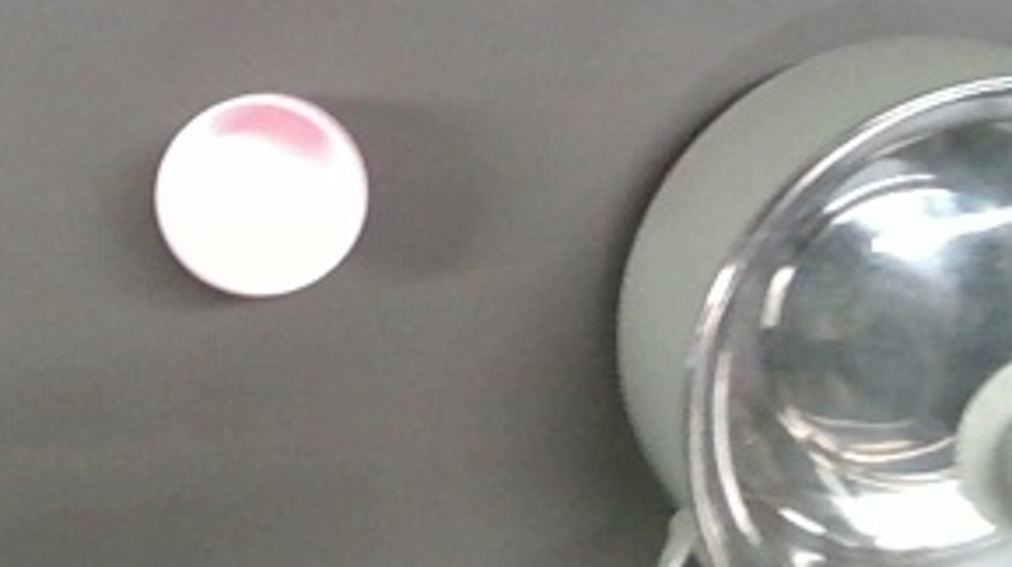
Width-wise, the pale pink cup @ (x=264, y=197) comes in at 8 cm.
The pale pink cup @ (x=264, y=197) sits 50 cm from the camera.
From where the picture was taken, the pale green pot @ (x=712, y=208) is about 51 cm away.
